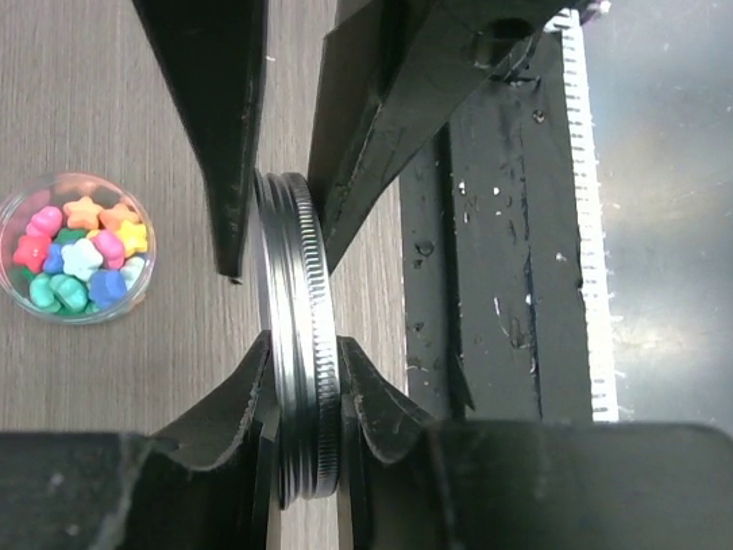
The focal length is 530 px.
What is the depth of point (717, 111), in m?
0.469
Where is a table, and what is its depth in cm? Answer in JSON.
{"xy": [22, 64], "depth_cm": 34.7}
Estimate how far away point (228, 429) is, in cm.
8.2
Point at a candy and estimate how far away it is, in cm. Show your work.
Location: (74, 256)
Edges: (15, 246), (145, 270)
Apparent size = √((145 - 15)² + (270 - 246)²) = 132 px
Actual size ≈ 7.4 cm
Distance from the camera = focal length × actual size / apparent size = 530 × 7.4 / 132 = 29.7 cm
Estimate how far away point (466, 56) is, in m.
0.079
